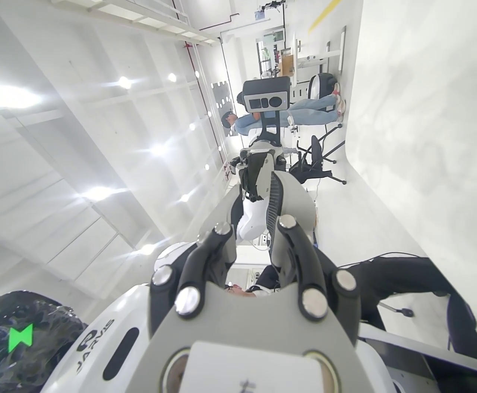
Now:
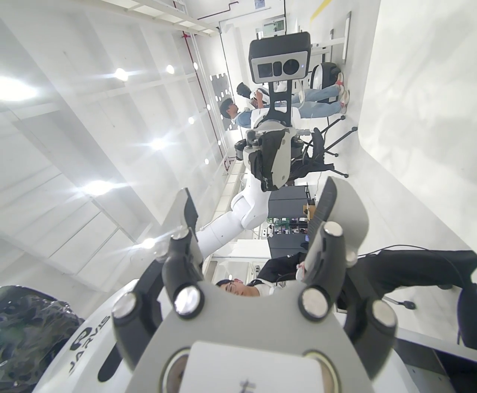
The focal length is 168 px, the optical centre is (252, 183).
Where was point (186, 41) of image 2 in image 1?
[188, 50]
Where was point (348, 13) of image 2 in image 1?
[343, 27]
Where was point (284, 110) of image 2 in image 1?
[274, 131]
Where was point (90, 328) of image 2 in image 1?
[95, 331]
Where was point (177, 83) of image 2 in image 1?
[179, 90]
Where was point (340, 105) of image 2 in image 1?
[337, 114]
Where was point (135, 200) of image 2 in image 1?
[135, 205]
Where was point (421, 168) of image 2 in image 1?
[390, 185]
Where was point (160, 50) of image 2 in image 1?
[163, 59]
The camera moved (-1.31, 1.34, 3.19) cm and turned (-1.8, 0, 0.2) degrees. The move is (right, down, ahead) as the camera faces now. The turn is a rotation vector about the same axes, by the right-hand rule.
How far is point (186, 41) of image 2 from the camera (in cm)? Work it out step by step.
Same point in image 1: (188, 50)
Lens distortion: small
Corrected for the turn = (188, 50) rotated by (1.8, 0, -0.2) degrees = (186, 41)
Disparity in x = 186 - 186 = 0 px, too small to triangulate
Depth by eye ≈ 516.0 cm
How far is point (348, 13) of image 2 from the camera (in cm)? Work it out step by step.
Same point in image 1: (343, 27)
Lens distortion: small
Corrected for the turn = (343, 27) rotated by (1.8, 0, -0.2) degrees = (345, 17)
Disparity in y = 17 - 13 = 4 px, too small to triangulate
Depth by eye ≈ 194.3 cm
